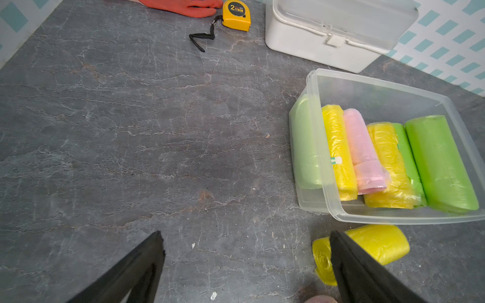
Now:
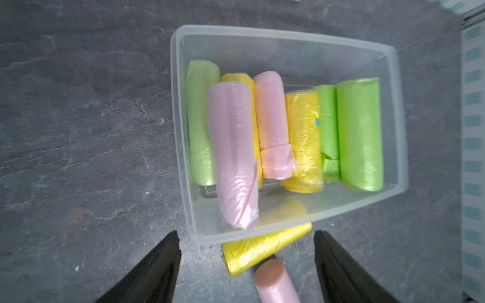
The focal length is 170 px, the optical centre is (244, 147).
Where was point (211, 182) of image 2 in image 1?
[320, 181]
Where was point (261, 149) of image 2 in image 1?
[355, 164]
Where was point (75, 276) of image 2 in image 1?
[191, 253]
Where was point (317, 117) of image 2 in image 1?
[397, 142]
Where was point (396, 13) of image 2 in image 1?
[429, 89]
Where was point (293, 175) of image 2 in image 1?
[384, 189]
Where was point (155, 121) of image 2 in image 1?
[263, 134]
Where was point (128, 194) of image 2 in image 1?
[240, 186]
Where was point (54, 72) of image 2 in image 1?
[207, 93]
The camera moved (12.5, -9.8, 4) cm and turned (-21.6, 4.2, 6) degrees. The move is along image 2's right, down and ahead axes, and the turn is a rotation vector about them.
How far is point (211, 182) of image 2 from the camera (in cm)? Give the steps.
Match in image 1: (320, 181)
Lens distortion: small
Without the rotation = (320, 181) rotated by (21.6, -4.2, -6) degrees = (305, 109)
Parallax in x = 305 - 211 = 94 px
Pixels from centre = 305 - 244 = 61 px
Depth = (focal length · move right - pixels from centre · move ahead) / parallax = (170 · 12.5 - 61 · 4) / 94 = (2125 - 244) / 94 = 1881 / 94 = 20.0 cm
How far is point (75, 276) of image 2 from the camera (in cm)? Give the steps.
Match in image 1: (191, 253)
Lens distortion: small, but non-square pixels can throw off triangulation
Estimated depth ≈ 20.1 cm
